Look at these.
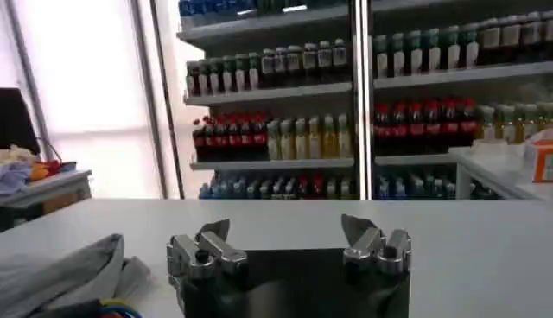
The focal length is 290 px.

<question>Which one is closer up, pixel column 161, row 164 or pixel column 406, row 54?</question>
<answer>Closer: pixel column 406, row 54</answer>
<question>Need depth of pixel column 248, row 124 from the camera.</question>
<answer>Approximately 1.52 meters.</answer>
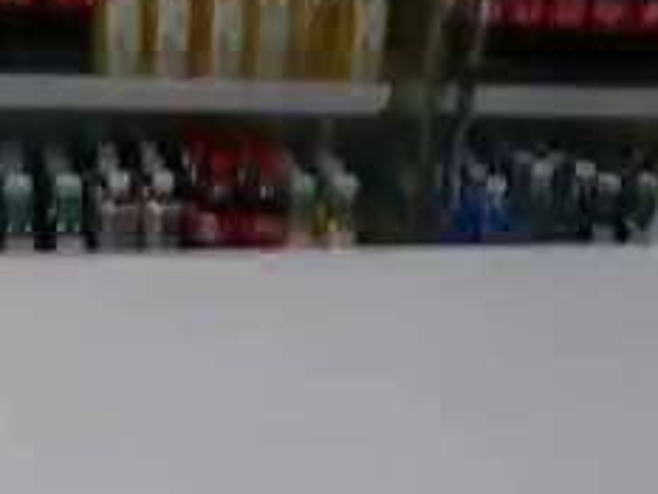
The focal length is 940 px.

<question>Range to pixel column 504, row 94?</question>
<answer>Looks like 1.51 meters.</answer>
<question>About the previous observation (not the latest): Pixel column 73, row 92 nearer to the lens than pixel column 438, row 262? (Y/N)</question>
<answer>N</answer>
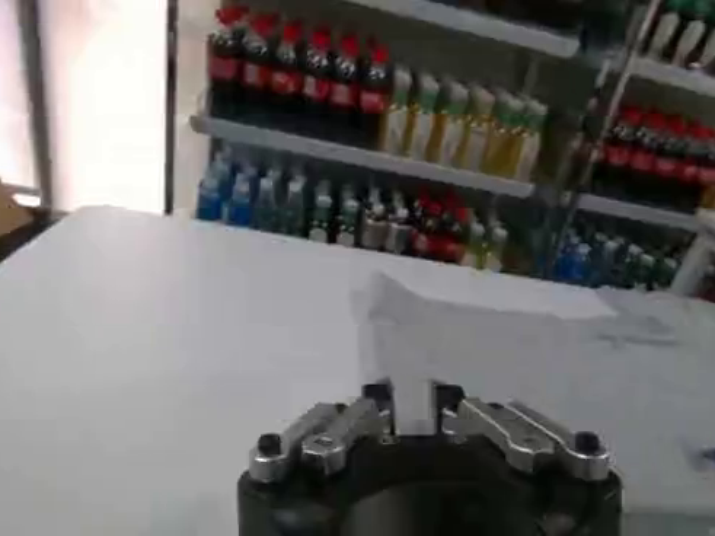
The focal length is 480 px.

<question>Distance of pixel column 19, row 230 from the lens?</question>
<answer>1.89 meters.</answer>
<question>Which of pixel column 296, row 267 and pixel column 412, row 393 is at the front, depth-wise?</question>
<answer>Pixel column 412, row 393 is the nearer one.</answer>
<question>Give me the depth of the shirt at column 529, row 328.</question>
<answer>The shirt at column 529, row 328 sits about 0.46 meters away.</answer>
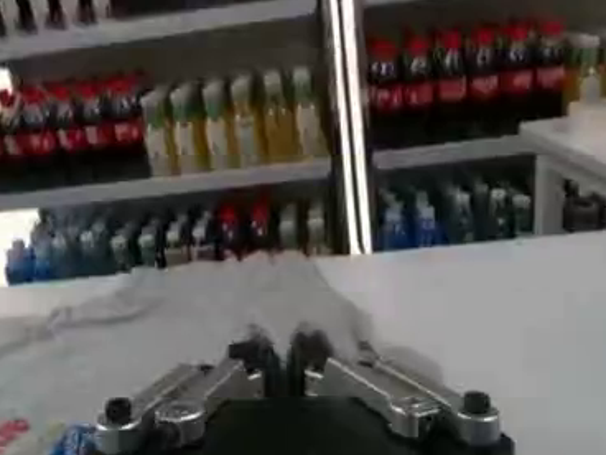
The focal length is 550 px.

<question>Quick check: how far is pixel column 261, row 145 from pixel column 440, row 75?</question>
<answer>Close to 0.43 meters.</answer>
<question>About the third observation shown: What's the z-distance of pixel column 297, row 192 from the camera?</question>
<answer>1.26 meters from the camera.</answer>
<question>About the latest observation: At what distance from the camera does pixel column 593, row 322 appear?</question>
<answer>Maybe 0.40 meters.</answer>
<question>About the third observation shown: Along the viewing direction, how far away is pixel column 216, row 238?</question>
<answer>Roughly 0.50 meters.</answer>
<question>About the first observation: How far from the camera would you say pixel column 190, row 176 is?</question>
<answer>2.35 meters.</answer>
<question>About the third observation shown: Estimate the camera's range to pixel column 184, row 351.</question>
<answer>0.34 meters from the camera.</answer>
